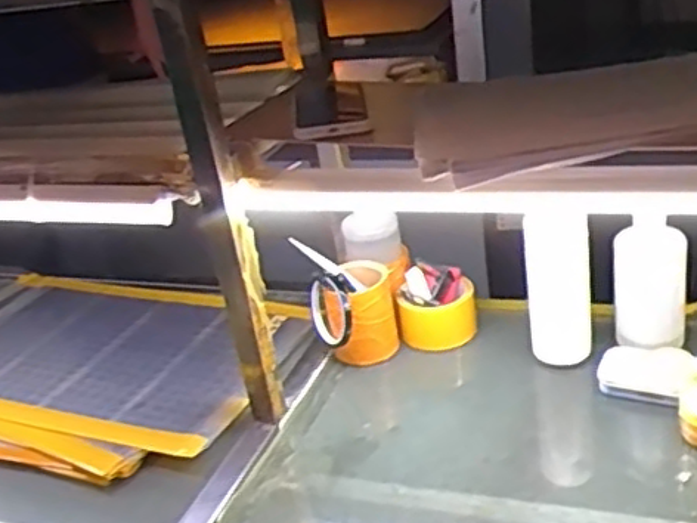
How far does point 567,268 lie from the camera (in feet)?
3.017

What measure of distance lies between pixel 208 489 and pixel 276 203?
290 mm

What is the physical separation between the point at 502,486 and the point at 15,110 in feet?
2.207

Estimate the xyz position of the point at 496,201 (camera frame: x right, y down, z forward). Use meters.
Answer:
(0.154, -0.062, 0.872)

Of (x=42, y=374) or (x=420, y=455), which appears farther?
(x=42, y=374)

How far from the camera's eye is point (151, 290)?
118.0 cm

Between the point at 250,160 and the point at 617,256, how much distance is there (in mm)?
413

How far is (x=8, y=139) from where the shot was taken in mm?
883

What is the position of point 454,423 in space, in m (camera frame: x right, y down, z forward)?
(0.110, 0.169, 0.879)

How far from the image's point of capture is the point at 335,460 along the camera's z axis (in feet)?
2.768

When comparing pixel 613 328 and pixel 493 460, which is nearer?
pixel 493 460

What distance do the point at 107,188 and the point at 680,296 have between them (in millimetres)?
614

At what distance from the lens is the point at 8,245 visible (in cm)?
132.7

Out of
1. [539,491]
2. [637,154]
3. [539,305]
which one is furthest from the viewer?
[539,305]

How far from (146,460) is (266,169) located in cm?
32.2

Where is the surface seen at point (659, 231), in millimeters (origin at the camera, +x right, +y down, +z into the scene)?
(330, -32, 894)

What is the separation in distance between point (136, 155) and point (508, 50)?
1113mm

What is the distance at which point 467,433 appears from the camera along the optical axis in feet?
2.806

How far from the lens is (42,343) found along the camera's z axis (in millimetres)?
1067

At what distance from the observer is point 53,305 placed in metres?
1.140

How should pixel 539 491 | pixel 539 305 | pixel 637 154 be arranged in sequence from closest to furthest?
pixel 637 154
pixel 539 491
pixel 539 305

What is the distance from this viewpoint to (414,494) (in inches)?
31.23

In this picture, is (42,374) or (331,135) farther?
(42,374)
